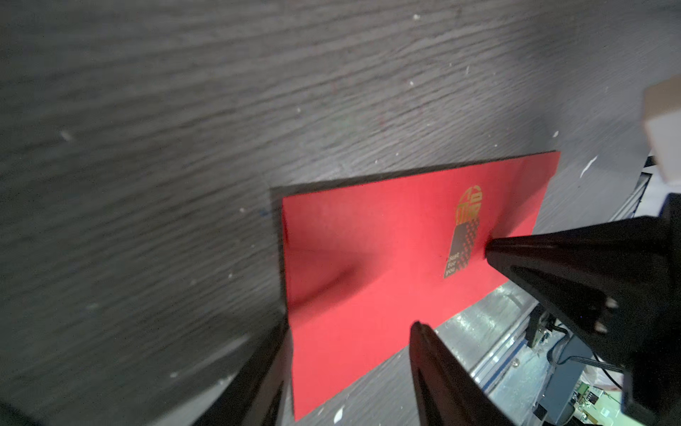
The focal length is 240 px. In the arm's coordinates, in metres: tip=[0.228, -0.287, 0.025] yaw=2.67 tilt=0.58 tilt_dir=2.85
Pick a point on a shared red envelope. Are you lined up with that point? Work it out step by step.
Shared red envelope: pixel (386, 263)
Spot straight below the gripper: (329, 318)
Offset right in the picture ≈ 0.031 m
Offset up in the picture ≈ 0.017 m
Picture right, in the arm's axes = (cos(yaw), sin(yaw)) = (cos(2.67), sin(2.67)) = (-0.891, 0.454)
Picture up, in the arm's axes = (-sin(yaw), cos(yaw)) = (-0.454, -0.891)
Move = offset right · picture right + offset up · picture up = 0.031 · (-0.891, 0.454) + 0.017 · (-0.454, -0.891) = (-0.035, -0.001) m
Goal = tip + move = (0.228, -0.287) + (-0.035, -0.001) = (0.193, -0.288) m
Distance to move = √((-0.035)² + (-0.001)²) = 0.035 m
Lined up (within 0.02 m)? 0.035 ≥ 0.02, so no
